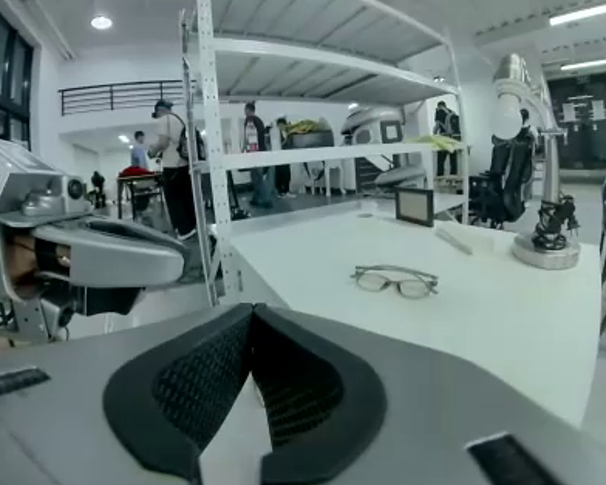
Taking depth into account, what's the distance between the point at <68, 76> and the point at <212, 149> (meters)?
Around 7.487 meters.

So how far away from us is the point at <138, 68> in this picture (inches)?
Its depth is about 162.0 inches.

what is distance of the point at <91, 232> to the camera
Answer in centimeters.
Its depth is about 11.7 centimeters.

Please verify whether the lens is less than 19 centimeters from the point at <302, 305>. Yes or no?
no

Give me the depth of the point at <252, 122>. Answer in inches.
About 44.8 inches.

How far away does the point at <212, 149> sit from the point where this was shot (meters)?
It's 0.650 meters away.

